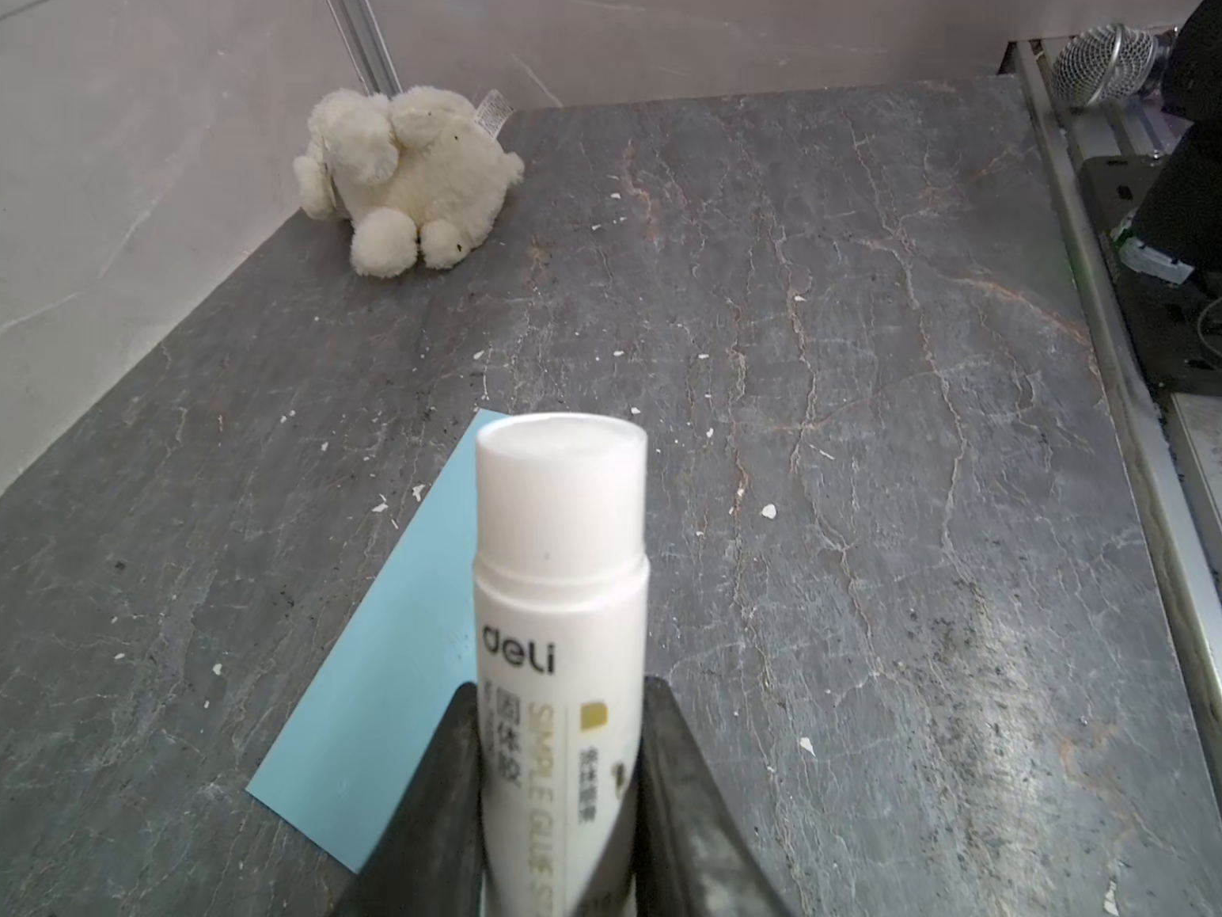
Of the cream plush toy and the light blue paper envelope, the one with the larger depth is the cream plush toy.
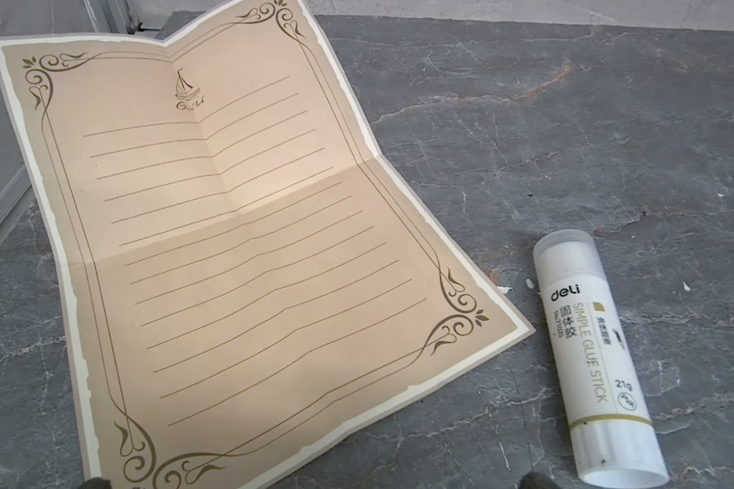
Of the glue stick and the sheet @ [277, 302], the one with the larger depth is the sheet.
